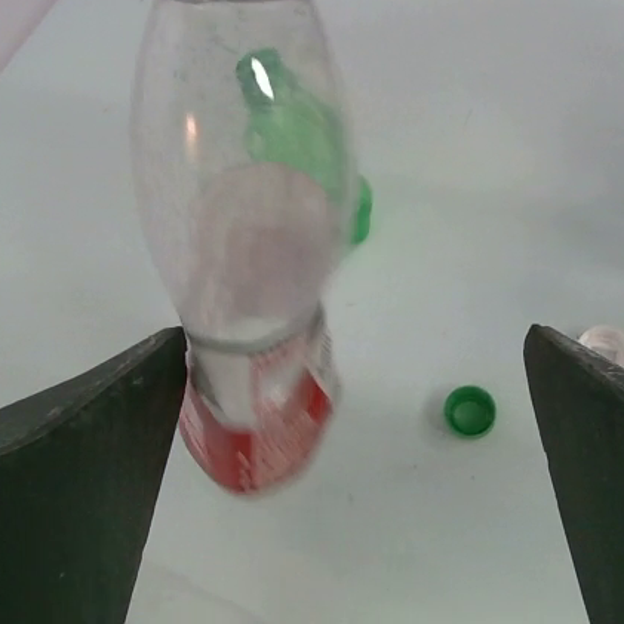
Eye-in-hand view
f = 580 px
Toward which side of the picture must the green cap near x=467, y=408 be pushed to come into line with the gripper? left
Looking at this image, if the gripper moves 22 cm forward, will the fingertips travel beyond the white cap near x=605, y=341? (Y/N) Y.
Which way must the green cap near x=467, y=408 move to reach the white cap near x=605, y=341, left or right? right
